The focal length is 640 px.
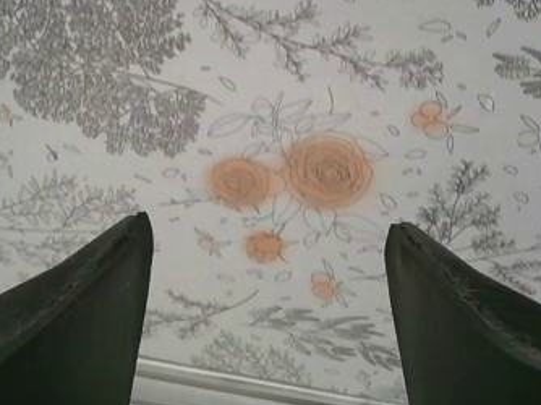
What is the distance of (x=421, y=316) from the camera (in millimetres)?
113

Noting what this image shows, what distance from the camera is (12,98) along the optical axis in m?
0.29

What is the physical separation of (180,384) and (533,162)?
0.811 ft

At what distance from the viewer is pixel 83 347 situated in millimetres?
99

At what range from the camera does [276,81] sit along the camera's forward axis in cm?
26.3

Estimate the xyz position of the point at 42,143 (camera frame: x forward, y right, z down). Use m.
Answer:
(0.305, -0.109, -0.029)

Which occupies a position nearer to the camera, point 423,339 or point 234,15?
point 423,339

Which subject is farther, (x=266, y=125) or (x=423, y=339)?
(x=266, y=125)

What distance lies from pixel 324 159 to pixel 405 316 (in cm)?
15.9

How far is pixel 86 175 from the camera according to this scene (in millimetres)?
312

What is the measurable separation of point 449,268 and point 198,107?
0.609 feet

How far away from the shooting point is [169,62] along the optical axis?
0.874 feet

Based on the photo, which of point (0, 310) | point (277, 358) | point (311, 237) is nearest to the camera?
point (0, 310)

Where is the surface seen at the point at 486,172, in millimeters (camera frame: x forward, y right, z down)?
(271, 92, -13)

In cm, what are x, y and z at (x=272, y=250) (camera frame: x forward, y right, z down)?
(31.9, 0.1, 2.3)

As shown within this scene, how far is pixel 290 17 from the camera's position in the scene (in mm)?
245

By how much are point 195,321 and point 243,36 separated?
0.17 metres

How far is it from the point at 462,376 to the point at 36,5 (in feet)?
0.78

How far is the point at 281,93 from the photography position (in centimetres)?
26.5

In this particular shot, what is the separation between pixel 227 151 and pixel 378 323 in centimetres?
12.3

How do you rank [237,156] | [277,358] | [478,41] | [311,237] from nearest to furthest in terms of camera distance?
[478,41]
[237,156]
[311,237]
[277,358]

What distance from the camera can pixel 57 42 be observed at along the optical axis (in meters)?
0.27

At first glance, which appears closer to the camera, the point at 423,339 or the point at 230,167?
the point at 423,339
